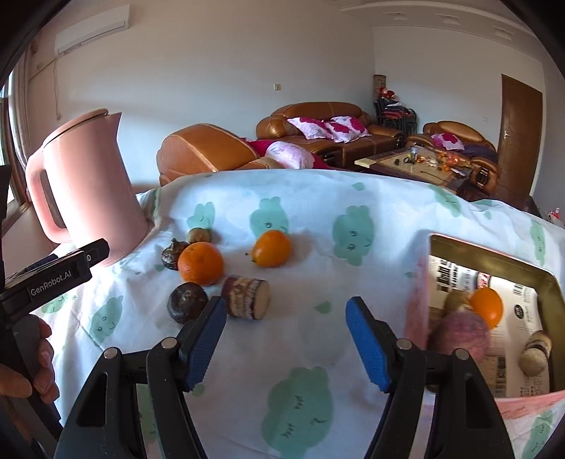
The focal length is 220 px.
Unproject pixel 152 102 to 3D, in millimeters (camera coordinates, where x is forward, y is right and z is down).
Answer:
(1445, -1262, -1337)

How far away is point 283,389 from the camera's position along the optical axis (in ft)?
0.40

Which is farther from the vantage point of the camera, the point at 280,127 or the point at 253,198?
the point at 280,127

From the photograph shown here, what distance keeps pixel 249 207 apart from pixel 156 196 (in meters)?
0.18

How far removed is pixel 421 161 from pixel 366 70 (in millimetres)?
2967

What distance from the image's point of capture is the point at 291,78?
2.24m

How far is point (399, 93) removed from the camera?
2989 millimetres

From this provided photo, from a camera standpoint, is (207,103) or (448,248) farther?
(207,103)

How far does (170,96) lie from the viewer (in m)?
1.53

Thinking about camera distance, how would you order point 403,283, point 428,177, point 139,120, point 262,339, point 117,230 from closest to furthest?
point 262,339
point 403,283
point 117,230
point 428,177
point 139,120

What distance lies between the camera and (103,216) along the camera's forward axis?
21.8 centimetres

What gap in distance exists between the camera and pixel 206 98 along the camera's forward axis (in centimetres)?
178.5

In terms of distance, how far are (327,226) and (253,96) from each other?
2.56 m

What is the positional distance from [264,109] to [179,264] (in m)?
2.65

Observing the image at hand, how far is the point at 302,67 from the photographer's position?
2.25m

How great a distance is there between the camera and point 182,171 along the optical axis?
1224mm

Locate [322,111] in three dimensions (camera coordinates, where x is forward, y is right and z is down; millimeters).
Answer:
(2479, 502, -1764)
